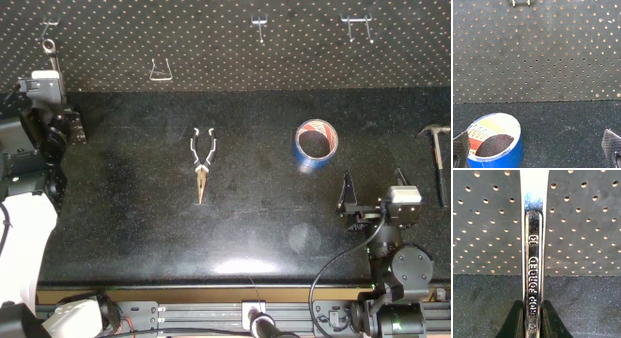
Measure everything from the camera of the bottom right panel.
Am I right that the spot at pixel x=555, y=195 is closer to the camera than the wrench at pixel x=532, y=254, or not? Nope
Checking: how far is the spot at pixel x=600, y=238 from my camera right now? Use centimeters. 18.5cm
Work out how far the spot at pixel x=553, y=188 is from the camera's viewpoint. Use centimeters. 13.6cm
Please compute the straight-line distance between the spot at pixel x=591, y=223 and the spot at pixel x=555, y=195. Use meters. 0.053m
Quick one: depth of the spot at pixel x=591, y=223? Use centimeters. 16.7cm
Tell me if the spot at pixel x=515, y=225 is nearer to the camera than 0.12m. Nope
